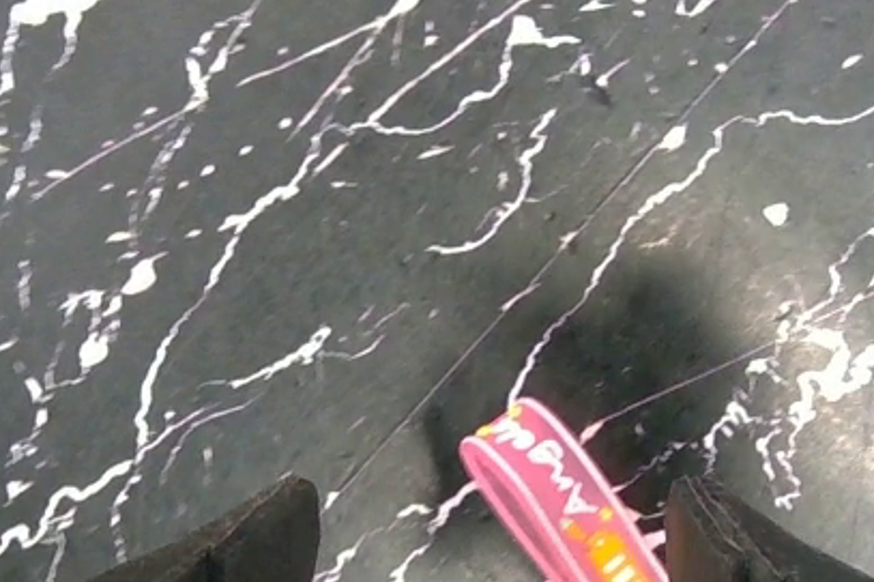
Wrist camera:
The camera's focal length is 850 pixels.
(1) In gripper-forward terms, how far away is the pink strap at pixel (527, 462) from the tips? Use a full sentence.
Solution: Ignoring sideways offset, the pink strap at pixel (527, 462) is ahead of the fingertips along the gripper's axis by 1.6 centimeters.
